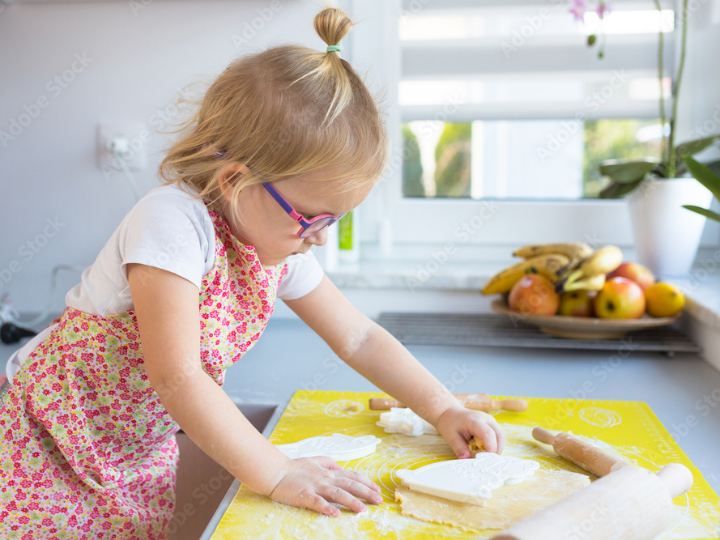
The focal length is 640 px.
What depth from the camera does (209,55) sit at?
4.34ft

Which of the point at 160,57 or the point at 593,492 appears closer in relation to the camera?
the point at 593,492

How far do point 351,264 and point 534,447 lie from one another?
846 millimetres

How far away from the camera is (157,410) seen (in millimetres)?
778

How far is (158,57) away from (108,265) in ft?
2.55

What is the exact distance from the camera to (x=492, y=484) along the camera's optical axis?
0.61m

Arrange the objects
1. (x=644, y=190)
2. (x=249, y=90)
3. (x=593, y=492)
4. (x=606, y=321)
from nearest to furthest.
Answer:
(x=593, y=492) < (x=249, y=90) < (x=606, y=321) < (x=644, y=190)

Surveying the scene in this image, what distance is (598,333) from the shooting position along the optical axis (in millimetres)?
1133

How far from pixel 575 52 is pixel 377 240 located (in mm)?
655

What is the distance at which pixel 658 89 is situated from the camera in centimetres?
152

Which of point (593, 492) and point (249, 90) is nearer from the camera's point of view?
point (593, 492)

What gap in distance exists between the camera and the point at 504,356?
1.09m

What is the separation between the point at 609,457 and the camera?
63 centimetres

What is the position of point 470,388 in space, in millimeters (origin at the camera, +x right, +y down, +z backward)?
(159, 171, -919)

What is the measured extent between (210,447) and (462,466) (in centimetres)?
25

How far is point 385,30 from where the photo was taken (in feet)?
5.09

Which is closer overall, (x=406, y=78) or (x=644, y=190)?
(x=644, y=190)

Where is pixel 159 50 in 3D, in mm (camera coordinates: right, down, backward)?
(-420, -461, -1338)

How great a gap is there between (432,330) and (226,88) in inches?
26.3

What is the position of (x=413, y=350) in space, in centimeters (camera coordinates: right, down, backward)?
(9, 14, -112)

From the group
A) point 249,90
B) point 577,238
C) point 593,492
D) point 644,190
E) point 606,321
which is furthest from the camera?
point 577,238

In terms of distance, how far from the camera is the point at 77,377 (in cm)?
75

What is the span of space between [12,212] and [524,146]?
122 centimetres
